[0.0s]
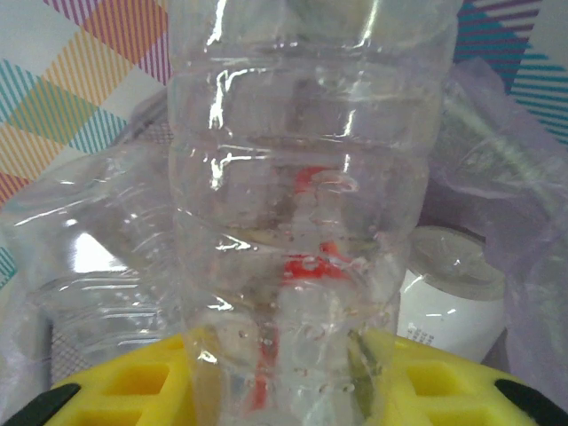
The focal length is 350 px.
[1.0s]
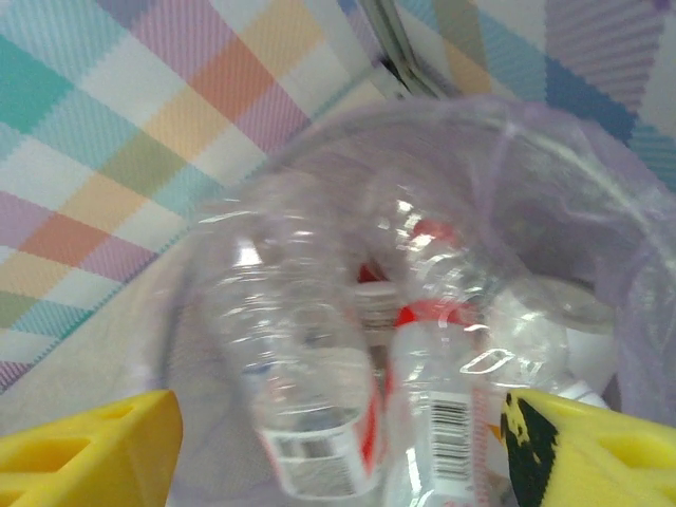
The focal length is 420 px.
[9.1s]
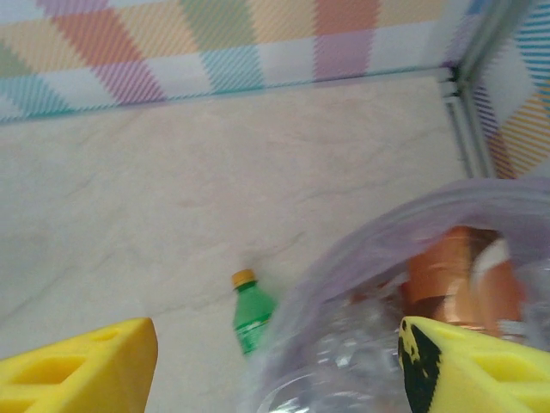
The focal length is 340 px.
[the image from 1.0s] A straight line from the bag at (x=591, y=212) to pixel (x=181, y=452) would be 22.9 centimeters long.
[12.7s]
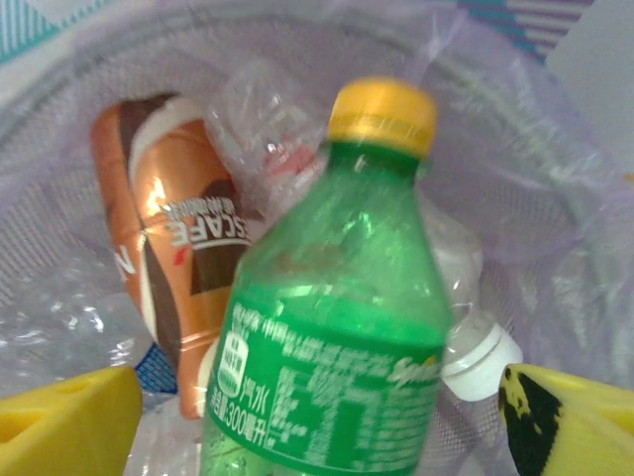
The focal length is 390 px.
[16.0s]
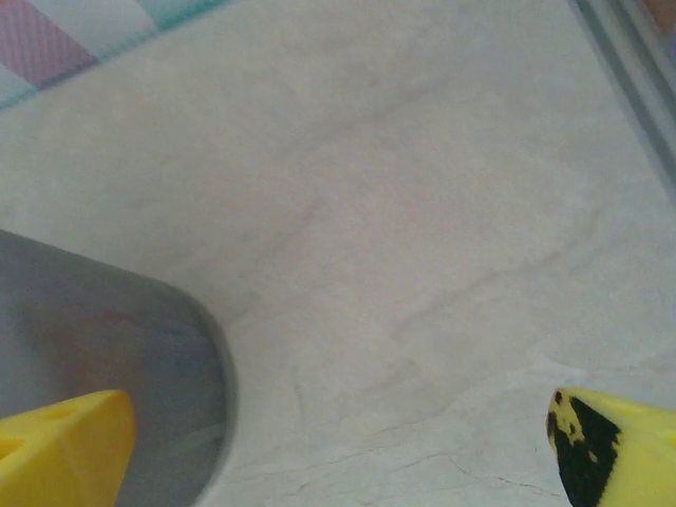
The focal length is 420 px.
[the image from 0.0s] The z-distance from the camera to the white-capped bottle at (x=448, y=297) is 15.6 centimeters.
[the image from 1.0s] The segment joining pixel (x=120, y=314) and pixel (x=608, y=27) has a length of 73.2 centimeters.
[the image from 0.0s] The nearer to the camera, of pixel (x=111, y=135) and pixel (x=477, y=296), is pixel (x=477, y=296).
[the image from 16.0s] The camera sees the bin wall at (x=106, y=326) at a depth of 23.9 centimeters.
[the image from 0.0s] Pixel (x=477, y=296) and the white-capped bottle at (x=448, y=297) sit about 1.2 centimeters from each other.
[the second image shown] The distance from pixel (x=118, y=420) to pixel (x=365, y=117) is 19.7 centimeters.
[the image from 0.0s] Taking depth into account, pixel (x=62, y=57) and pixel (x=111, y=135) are 15.1 centimeters apart.
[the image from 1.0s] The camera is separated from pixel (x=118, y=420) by 7.5 centimeters.
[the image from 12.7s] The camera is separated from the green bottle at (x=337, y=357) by 9.3 centimeters.
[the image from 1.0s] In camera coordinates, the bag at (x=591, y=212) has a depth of 16.9 centimeters.
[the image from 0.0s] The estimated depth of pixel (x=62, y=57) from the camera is 45.3 centimeters.
